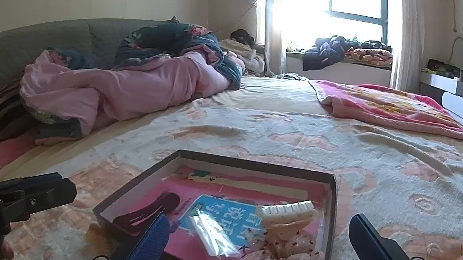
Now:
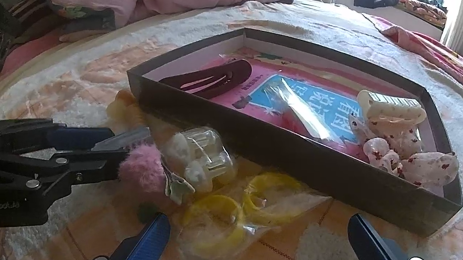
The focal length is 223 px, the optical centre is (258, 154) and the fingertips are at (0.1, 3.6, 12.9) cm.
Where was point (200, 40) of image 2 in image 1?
[144, 171]
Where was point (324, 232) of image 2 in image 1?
out of view
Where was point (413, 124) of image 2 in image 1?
[304, 224]
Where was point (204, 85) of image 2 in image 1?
[145, 217]
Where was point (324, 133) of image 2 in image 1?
[225, 249]
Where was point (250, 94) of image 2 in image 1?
[179, 219]
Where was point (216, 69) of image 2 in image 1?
[151, 205]
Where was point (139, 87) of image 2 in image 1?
[102, 222]
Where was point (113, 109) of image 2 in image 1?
[88, 236]
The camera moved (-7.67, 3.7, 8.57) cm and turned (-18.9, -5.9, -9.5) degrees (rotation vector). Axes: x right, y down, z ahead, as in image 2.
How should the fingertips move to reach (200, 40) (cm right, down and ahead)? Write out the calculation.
Match in image 1: (144, 171)
Lens distortion: too large to triangulate
Depth by eye ≈ 25.6 cm
Right of the camera ≈ -7.5 cm
Down from the camera ≈ -14.8 cm
Offset = (right, down, depth) − fingertips = (-7.5, -14.8, 25.6) − (0.1, 3.6, 12.9) = (-7.6, -18.4, 12.7) cm
Between the fingers? no
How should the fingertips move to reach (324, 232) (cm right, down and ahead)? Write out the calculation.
Match in image 1: out of view, so can't triangulate
Depth by eye ≈ 12.2 cm
Right of the camera ≈ 3.9 cm
Down from the camera ≈ 4.6 cm
Offset = (right, down, depth) − fingertips = (3.9, 4.6, 12.2) − (0.1, 3.6, 12.9) = (3.8, 1.0, -0.7) cm
Between the fingers? maybe
